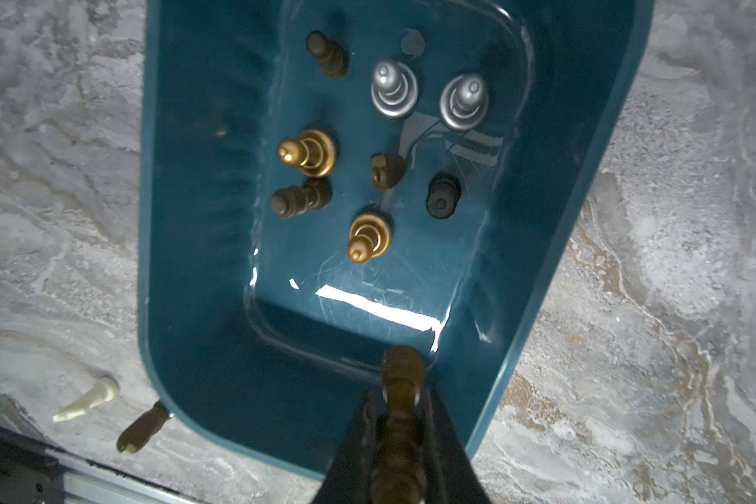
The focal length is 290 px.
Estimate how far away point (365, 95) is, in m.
0.16
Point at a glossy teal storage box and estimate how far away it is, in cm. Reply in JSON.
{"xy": [270, 324], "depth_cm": 19.7}
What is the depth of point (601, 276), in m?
0.17
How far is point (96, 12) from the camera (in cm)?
16.5
